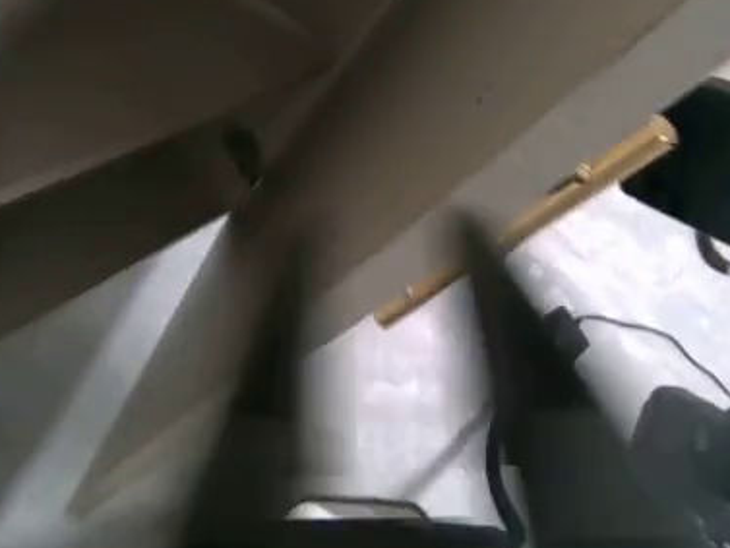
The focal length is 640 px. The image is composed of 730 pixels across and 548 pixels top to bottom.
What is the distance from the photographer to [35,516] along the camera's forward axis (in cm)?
62.6

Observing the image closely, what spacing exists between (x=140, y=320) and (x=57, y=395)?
5.18 inches

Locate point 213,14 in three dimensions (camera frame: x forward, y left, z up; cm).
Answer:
(51.9, 12.7, 21.7)

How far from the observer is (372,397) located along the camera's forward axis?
0.92 m

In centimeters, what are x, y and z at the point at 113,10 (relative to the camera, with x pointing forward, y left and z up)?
(45.6, 18.7, 19.5)

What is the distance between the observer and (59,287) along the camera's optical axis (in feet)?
2.02

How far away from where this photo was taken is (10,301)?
0.58 meters

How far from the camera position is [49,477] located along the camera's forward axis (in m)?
0.65

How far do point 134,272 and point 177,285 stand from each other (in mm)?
57

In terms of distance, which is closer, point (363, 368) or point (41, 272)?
point (41, 272)

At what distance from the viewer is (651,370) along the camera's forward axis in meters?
1.37

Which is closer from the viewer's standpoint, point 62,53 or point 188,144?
point 62,53

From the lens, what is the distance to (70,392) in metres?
0.69

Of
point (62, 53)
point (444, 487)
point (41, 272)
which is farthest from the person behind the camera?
point (444, 487)

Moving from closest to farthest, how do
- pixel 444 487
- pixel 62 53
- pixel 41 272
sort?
1. pixel 62 53
2. pixel 41 272
3. pixel 444 487

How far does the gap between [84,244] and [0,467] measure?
235mm

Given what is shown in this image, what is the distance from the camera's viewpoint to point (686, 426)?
0.52 metres

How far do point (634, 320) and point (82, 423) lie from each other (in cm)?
115.3

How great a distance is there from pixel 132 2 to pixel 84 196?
0.854 ft

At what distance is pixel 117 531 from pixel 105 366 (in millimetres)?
178

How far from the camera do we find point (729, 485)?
1.617 feet

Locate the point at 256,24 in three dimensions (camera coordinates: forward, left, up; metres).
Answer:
(0.547, 0.096, 0.219)
